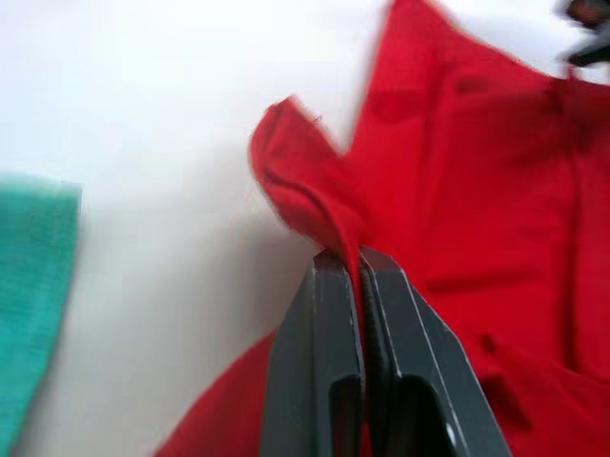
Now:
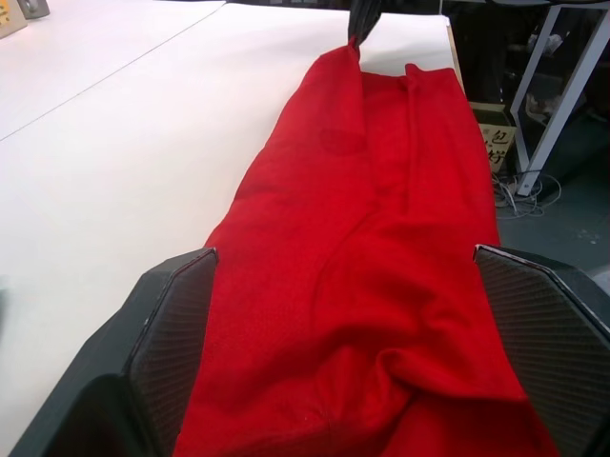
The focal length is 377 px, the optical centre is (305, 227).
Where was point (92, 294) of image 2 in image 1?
[170, 251]
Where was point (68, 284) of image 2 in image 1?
[140, 225]
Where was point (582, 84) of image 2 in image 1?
out of view
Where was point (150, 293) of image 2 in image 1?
on the gripper
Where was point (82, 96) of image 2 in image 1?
out of view
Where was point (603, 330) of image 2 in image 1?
on the gripper
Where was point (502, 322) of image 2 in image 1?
on the gripper
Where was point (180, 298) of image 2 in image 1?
on the gripper
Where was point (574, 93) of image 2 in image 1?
out of view
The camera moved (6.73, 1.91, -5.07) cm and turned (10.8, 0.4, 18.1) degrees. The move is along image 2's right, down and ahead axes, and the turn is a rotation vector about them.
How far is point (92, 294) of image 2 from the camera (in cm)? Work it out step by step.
In image 1: (170, 251)
Lens distortion: small
With the camera's turn undone = (170, 251) rotated by (-10.8, -0.4, -18.1) degrees = (188, 367)
Shift in x = 188 - 92 = 96 px
Pixels from centre = 188 - 305 = -117 px
Depth = (focal length * move right - pixels from centre * move ahead) / shift = (377 * 6.73 - (-117) * (-5.07)) / 96 = (2537.21 - 593.19) / 96 = 1944.02 / 96 = 20.3 cm
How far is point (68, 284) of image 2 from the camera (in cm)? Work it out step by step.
In image 1: (140, 225)
Lens distortion: small
With the camera's turn undone = (140, 225) rotated by (-10.8, -0.4, -18.1) degrees = (151, 350)
Shift in x = 151 - 68 = 83 px
Pixels from centre = 151 - 305 = -154 px
Depth = (focal length * move right - pixels from centre * move ahead) / shift = (377 * 6.73 - (-154) * (-5.07)) / 83 = (2537.21 - 780.78) / 83 = 1756.43 / 83 = 21.2 cm
